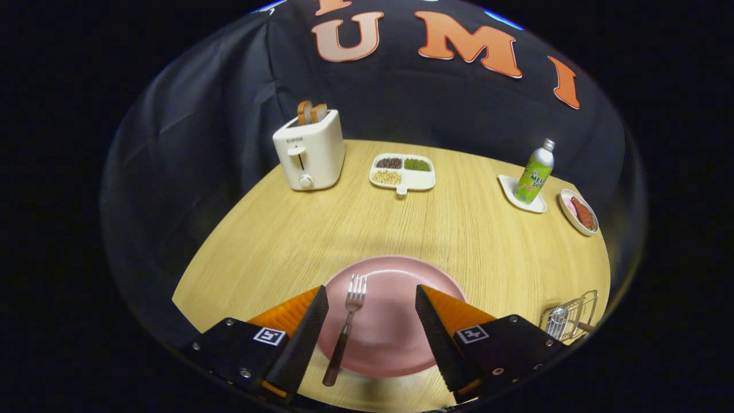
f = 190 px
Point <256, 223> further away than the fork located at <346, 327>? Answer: Yes.
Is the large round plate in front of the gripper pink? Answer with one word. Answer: Yes
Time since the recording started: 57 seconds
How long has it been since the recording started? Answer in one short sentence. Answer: It has been 57 seconds since the recording started.
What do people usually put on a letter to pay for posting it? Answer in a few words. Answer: A postage stamp
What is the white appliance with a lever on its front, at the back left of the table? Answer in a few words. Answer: A toaster
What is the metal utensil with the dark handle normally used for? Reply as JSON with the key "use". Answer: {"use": "picking up and eating food"}
